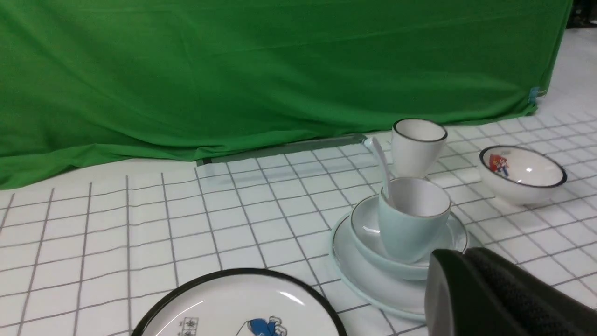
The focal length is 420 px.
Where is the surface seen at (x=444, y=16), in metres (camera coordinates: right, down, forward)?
(0.243, -0.264, 0.712)

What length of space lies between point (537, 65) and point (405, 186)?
55.2 centimetres

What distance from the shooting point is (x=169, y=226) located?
0.53m

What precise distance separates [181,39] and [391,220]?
1.291 feet

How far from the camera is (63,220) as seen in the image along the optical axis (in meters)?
0.53

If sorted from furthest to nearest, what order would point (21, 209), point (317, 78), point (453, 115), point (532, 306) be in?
1. point (453, 115)
2. point (317, 78)
3. point (21, 209)
4. point (532, 306)

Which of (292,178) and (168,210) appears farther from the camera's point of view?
(292,178)

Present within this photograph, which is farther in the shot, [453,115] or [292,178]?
[453,115]

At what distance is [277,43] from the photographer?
2.128ft

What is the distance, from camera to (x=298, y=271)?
0.47 metres

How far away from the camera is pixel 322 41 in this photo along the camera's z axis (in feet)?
2.19

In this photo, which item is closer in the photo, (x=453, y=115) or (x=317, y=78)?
(x=317, y=78)

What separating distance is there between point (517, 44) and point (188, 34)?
0.60 meters

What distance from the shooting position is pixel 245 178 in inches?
24.60

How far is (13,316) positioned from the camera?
40.1 cm

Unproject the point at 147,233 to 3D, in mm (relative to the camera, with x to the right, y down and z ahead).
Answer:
(-185, 73, 512)

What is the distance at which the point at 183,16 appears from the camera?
59.1 centimetres

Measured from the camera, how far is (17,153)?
60.9 cm

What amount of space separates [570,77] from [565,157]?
1.613ft

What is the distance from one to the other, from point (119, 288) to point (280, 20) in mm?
429

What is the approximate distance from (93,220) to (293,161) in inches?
11.75

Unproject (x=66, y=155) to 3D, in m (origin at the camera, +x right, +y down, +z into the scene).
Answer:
(-0.340, -0.025, 0.618)

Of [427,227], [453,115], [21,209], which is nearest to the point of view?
[427,227]
